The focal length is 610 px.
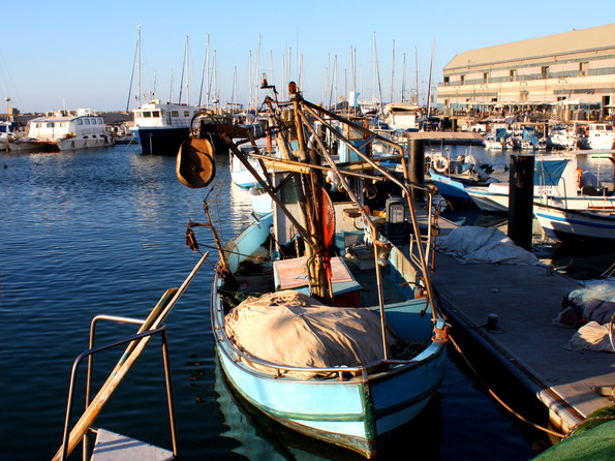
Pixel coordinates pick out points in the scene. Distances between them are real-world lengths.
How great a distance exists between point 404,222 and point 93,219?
59.4 feet

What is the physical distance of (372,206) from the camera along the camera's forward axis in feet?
81.4

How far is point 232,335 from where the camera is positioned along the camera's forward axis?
951 centimetres

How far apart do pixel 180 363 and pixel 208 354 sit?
27.7 inches

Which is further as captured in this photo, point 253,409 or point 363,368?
point 253,409

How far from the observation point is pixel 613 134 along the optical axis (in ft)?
180

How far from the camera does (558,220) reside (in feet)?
71.4

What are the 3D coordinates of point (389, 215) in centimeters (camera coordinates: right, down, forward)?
(230, -42, 1692)

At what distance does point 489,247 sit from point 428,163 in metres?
20.9

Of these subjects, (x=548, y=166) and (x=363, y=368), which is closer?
(x=363, y=368)

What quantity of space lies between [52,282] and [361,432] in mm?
13516

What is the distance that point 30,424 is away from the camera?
10047mm

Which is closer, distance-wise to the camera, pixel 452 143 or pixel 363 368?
pixel 363 368

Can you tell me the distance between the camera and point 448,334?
8.42 metres

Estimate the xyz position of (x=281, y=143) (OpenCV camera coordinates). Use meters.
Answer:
(-0.53, -1.81, 12.65)

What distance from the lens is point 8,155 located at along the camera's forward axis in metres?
72.8

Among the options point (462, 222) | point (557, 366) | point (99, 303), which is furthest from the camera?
point (462, 222)

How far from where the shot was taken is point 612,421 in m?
5.39

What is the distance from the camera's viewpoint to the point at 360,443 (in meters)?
7.91

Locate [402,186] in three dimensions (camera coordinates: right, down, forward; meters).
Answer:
(1.26, -0.58, 7.95)

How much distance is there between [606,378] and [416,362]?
128 inches

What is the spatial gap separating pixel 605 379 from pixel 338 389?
14.0 feet

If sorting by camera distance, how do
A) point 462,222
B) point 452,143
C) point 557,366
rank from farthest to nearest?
1. point 452,143
2. point 462,222
3. point 557,366
